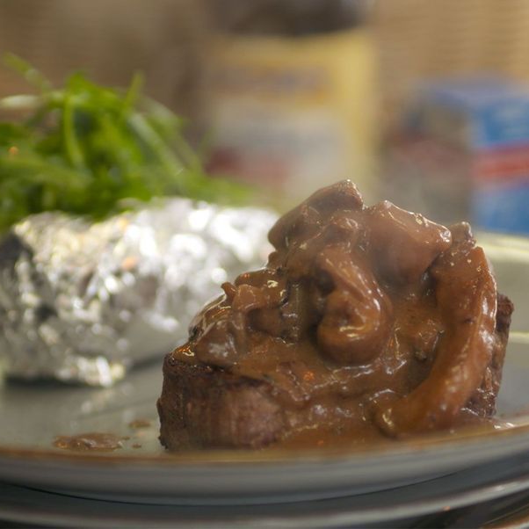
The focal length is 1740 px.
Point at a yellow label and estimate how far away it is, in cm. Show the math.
Location: (293, 110)
Endpoints: (206, 93), (374, 129)
Span in the image = √((374 − 206)² + (129 − 93)²) = 172 px
Physical span ≈ 7.0 cm
Depth = focal length × physical span ÷ span in the image = 1740 × 7.0 ÷ 172 = 70.8 cm
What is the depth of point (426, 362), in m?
0.414
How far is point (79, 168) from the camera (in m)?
0.548
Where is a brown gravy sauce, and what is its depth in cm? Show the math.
Location: (356, 323)
Endpoints: (192, 326), (495, 317)
Span in the image = √((495 − 192)² + (326 − 317)²) = 303 px
Physical span ≈ 7.2 cm
Depth = focal length × physical span ÷ span in the image = 1740 × 7.2 ÷ 303 = 41.3 cm
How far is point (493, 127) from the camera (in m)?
0.698
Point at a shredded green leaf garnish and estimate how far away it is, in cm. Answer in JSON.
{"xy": [84, 153], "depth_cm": 55.6}
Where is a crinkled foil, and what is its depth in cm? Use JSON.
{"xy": [76, 288], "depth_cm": 51.9}
